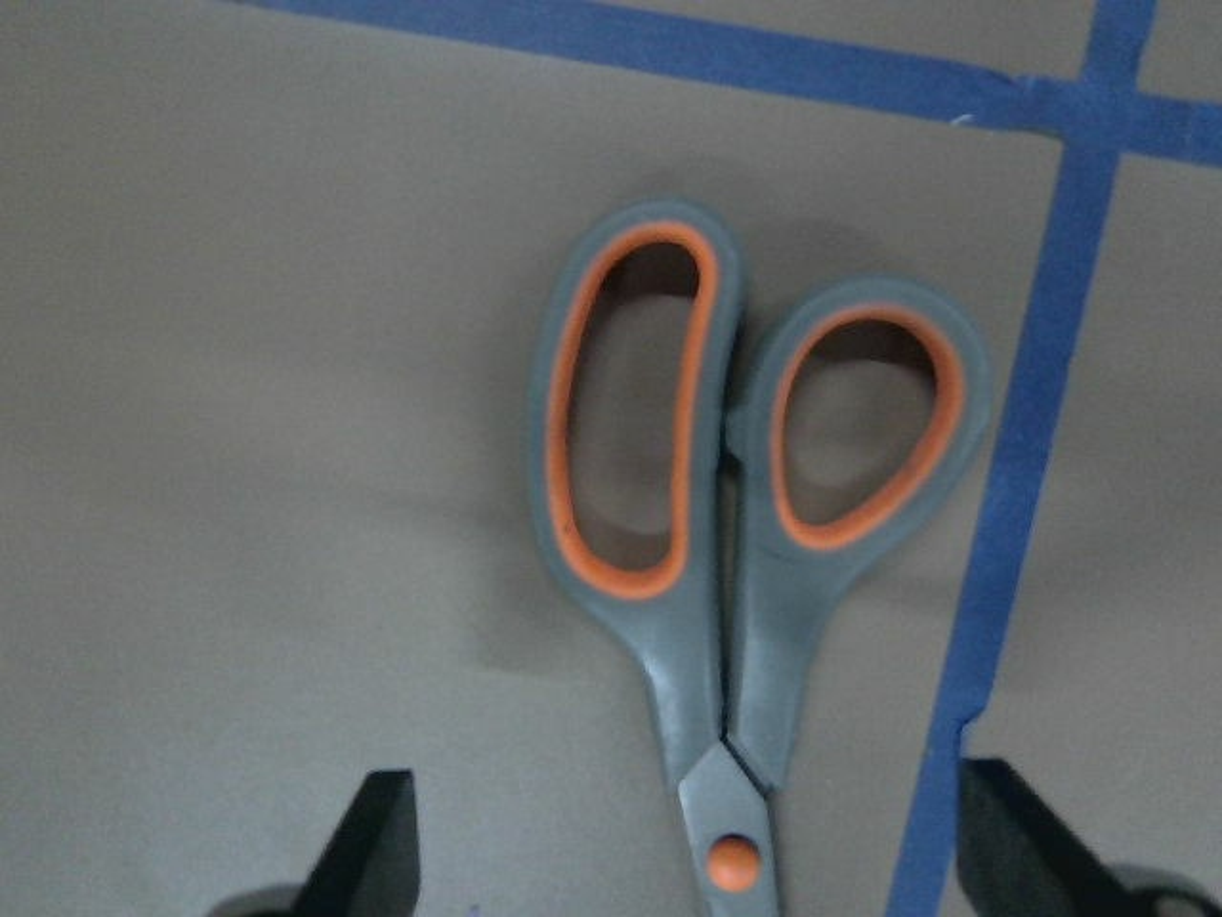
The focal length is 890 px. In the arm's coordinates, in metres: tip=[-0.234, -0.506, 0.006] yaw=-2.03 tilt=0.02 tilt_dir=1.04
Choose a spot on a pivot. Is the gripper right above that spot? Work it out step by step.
Pivot: at (734, 864)
Going straight down, the gripper lands at: (680, 772)
Offset right in the image ≈ 0.010 m
Offset up in the image ≈ -0.020 m
Image right, in the arm's axes = (cos(yaw), sin(yaw)) = (cos(-2.03), sin(-2.03)) = (-0.443, -0.896)
Image up, in the arm's axes = (-sin(yaw), cos(yaw)) = (0.896, -0.443)
Move = offset right × image right + offset up × image up = 0.010 × (-0.443, -0.896) + (-0.020) × (0.896, -0.443) = (-0.022, 0.000) m
New position = tip + move = (-0.234, -0.506) + (-0.022, 0.000) = (-0.256, -0.506) m
Distance to move = √((-0.022)² + 0.000²) = 0.022 m
Lined up (within 0.02 m)? 0.022 ≥ 0.02, so no
